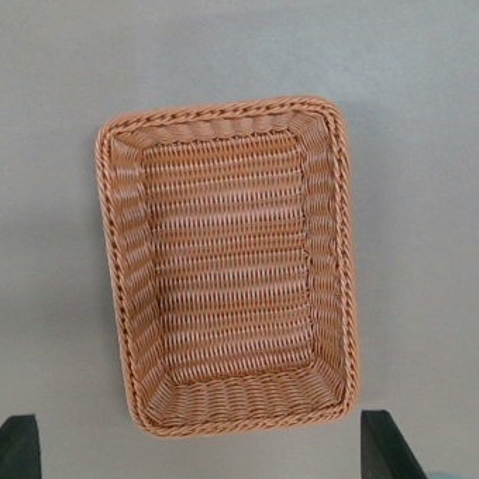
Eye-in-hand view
How far is the basket seen at 231,264 displaced sideways from the gripper fingers?
Answer:
9 mm right.
distance from camera to the basket seen at 231,264?
1: 1279 mm 2: 423 mm 3: 611 mm 4: 884 mm
Answer:
3
